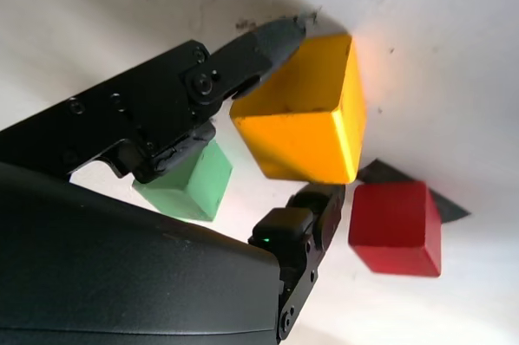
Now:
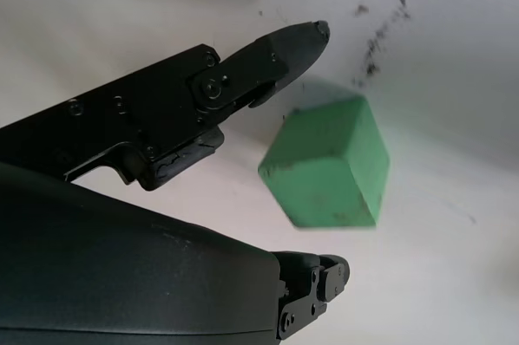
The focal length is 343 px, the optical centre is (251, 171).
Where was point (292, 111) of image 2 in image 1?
hidden
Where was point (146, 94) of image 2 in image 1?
on the gripper
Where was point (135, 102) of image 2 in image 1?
on the gripper
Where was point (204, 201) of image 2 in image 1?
[96, 179]
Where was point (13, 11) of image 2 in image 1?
out of view
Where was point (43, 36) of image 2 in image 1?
out of view
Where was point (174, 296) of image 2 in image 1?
on the gripper
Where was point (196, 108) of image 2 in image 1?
on the gripper
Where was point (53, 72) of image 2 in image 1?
out of view
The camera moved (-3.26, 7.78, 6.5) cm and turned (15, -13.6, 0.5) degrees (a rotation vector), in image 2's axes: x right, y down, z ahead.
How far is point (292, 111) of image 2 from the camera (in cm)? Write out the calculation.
In image 1: hidden, so can't triangulate
Depth by eye ~ 20.0 cm
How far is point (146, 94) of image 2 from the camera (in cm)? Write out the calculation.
In image 1: it moves with the camera, so can't triangulate
Depth by eye ~ 8.4 cm
